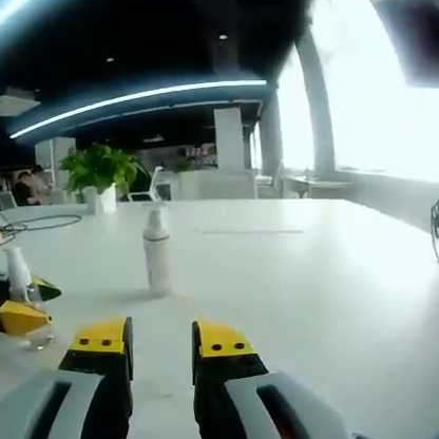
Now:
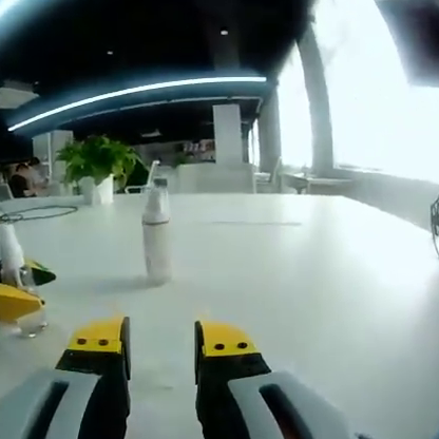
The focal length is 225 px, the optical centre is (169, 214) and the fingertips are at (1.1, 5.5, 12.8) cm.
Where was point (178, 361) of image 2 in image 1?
[177, 371]
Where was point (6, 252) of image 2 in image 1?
[14, 271]
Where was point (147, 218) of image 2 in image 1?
[148, 235]
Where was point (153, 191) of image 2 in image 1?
[153, 208]
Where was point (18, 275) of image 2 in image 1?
[25, 293]
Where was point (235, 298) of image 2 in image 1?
[235, 307]
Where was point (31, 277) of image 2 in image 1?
[37, 293]
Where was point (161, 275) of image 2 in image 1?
[163, 287]
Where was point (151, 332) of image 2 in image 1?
[153, 344]
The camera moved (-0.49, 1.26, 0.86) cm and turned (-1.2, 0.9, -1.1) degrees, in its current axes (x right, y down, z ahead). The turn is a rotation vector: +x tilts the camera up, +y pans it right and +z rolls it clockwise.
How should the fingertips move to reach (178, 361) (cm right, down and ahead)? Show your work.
Same point in image 1: (177, 371)
Lens distortion: too large to triangulate
Estimated depth ≈ 14.8 cm
Right of the camera ≈ 0.7 cm
Down from the camera ≈ 11.5 cm
Offset = (right, down, depth) - fingertips = (0.7, 11.5, 14.8) - (1.1, 5.5, 12.8) = (-0.4, 6.0, 2.0) cm
Would the fingertips close on that exact spot? no
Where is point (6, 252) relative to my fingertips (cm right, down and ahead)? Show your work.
Same point in image 1: (14, 271)
Lens distortion: too large to triangulate
Estimated depth ≈ 15.3 cm
Right of the camera ≈ -13.9 cm
Down from the camera ≈ 3.3 cm
Offset = (right, down, depth) - fingertips = (-13.9, 3.3, 15.3) - (1.1, 5.5, 12.8) = (-15.0, -2.2, 2.5) cm
Would the fingertips close on that exact spot? no
